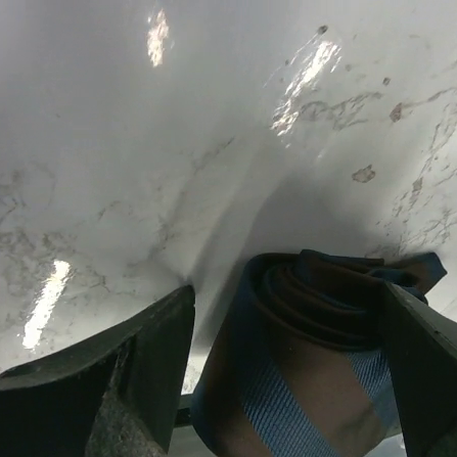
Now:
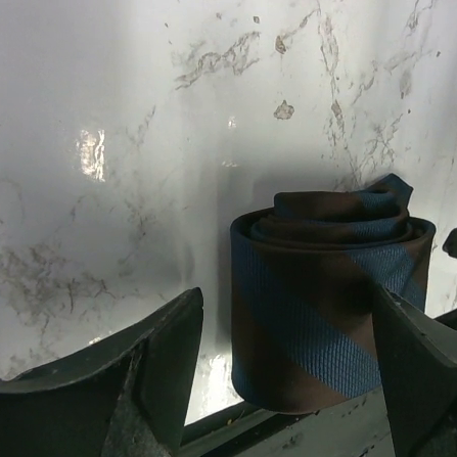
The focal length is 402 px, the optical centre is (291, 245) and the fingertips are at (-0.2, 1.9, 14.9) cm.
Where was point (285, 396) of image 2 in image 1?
[232, 446]
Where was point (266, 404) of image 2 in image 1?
[209, 441]
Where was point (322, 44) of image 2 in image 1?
[440, 122]
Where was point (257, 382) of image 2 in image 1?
[206, 417]
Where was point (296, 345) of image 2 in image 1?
[256, 407]
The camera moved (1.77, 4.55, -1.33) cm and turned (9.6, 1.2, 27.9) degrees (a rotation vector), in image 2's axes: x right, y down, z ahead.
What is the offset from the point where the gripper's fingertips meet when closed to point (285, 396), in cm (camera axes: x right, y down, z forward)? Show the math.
Same point in image 1: (232, 446)
Lens distortion: small
Without the rotation = (232, 446) rotated by (-9.6, -1.2, -27.9) degrees = (346, 544)
Shift in y = 544 - 396 = 148 px
Pixels from centre = 544 - 245 = 299 px
Depth = (focal length * move down - pixels from centre * move ahead) / shift = (402 * 4.55 - 299 * (-1.33)) / 148 = (1829.1 - (-397.67)) / 148 = 2226.77 / 148 = 15.0 cm
Right of the camera = (x - centre x) * depth / focal length = (285 - 291) * 15.0 / 402 = -0.2 cm
Down from the camera = (y - centre y) * depth / focal length = (396 - 245) * 15.0 / 402 = 5.6 cm
Offset = (right, down, depth) - fingertips = (-0.2, 5.6, 15.0) - (-0.2, 1.9, 14.9) = (0.0, 3.7, 0.1) cm
Is that point where the fingertips would close? no
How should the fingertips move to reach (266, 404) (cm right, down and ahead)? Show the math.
Same point in image 1: (209, 441)
Lens distortion: small
Without the rotation = (209, 441) rotated by (-9.6, -1.2, -27.9) degrees = (321, 551)
Shift in y = 551 - 404 = 147 px
Pixels from centre = 551 - 245 = 306 px
Depth = (focal length * move down - pixels from centre * move ahead) / shift = (402 * 4.55 - 306 * (-1.33)) / 147 = (1829.1 - (-406.98)) / 147 = 2236.08 / 147 = 15.2 cm
Right of the camera = (x - centre x) * depth / focal length = (266 - 291) * 15.2 / 402 = -0.9 cm
Down from the camera = (y - centre y) * depth / focal length = (404 - 245) * 15.2 / 402 = 6.0 cm
Offset = (right, down, depth) - fingertips = (-0.9, 6.0, 15.2) - (-0.2, 1.9, 14.9) = (-0.7, 4.1, 0.3) cm
Is that point where the fingertips would close? no
